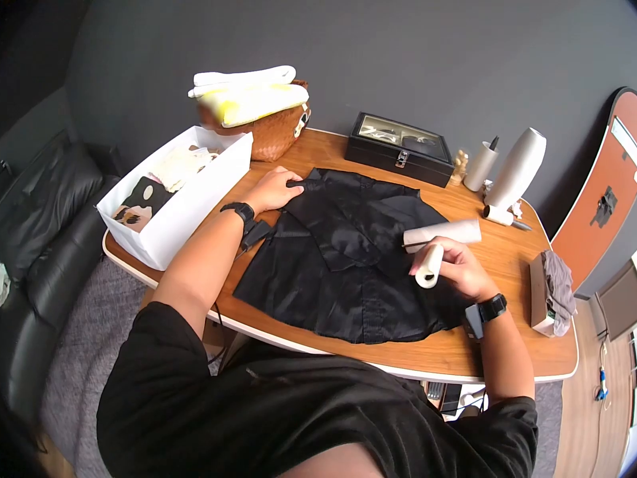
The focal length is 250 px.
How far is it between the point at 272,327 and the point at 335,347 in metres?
0.103

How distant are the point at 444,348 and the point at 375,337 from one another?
13.7 cm

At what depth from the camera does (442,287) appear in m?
0.421

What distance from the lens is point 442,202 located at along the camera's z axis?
1.989 feet

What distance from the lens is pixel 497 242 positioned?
545 millimetres

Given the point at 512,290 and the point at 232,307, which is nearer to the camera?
the point at 232,307

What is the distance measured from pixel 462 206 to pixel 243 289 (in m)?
0.604

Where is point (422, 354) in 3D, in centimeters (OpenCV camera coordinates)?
(17.6, 20.1, 35.9)

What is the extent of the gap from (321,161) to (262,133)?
0.186 metres

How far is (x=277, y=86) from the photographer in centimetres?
49.9

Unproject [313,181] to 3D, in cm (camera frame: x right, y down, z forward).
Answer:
(-1.4, -14.4, 60.3)

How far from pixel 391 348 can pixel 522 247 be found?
1.783 feet

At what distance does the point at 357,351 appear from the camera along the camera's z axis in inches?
14.11

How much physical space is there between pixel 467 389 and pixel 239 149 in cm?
115.6

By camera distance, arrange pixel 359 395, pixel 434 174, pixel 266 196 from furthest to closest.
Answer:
pixel 434 174, pixel 266 196, pixel 359 395

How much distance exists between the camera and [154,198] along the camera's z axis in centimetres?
44.5

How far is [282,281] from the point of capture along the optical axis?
428mm

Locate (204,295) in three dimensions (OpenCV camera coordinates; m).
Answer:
(-0.178, 0.088, 0.344)

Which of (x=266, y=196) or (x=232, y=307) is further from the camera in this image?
(x=266, y=196)

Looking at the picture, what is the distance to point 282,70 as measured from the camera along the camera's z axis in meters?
0.512

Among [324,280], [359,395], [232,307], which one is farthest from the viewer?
[324,280]

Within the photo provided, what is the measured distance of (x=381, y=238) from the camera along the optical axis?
50.4cm
